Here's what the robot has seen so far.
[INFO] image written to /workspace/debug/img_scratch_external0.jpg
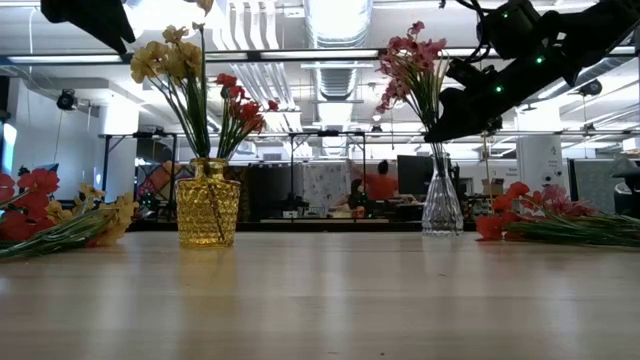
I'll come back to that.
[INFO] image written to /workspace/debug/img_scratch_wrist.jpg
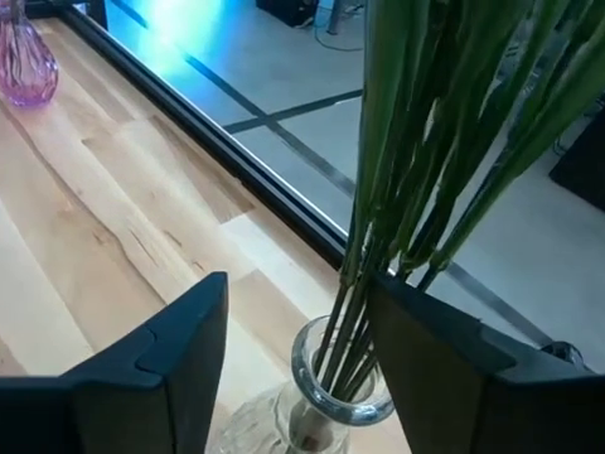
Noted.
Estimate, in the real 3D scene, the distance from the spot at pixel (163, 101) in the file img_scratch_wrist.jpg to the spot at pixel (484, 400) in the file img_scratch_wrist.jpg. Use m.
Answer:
about 0.453 m
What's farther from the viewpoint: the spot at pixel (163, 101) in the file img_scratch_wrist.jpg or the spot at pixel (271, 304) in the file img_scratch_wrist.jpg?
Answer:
the spot at pixel (163, 101) in the file img_scratch_wrist.jpg
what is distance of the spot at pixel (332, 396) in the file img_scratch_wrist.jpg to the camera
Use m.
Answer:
about 0.124 m
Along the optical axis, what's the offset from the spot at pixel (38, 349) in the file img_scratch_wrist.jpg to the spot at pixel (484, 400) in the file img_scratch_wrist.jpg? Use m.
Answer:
about -0.173 m
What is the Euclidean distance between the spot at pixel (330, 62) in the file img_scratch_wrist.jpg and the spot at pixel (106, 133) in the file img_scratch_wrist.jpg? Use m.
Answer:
about 2.565 m
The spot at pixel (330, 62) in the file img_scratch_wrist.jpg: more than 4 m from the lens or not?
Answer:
no
